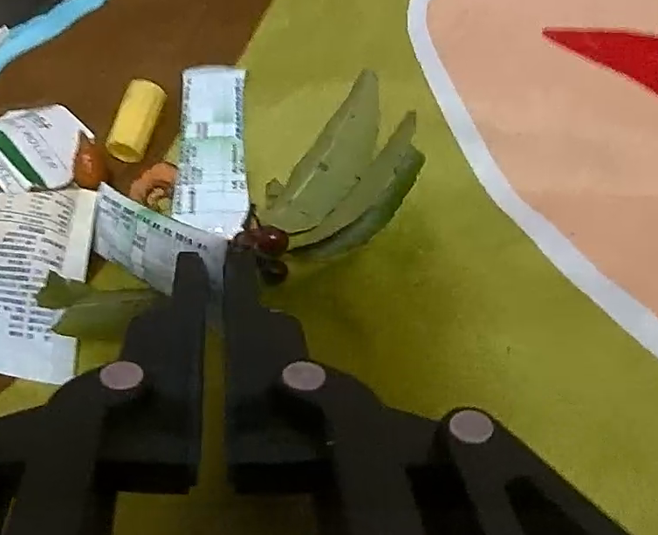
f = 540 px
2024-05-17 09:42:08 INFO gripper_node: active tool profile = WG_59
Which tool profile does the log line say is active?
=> WG_59
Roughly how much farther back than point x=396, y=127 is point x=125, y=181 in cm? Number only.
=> 2.4
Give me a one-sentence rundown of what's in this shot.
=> A black two-fingered gripper reaches toward a small pile of printed paper slips, green leaves, dark red berries and other bits on a colourful printed surface.
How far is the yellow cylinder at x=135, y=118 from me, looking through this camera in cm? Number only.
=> 17.7
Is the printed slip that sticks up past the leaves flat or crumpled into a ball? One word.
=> Flat
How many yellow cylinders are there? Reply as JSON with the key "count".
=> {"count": 1}
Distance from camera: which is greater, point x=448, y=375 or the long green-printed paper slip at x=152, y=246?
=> long green-printed paper slip at x=152, y=246
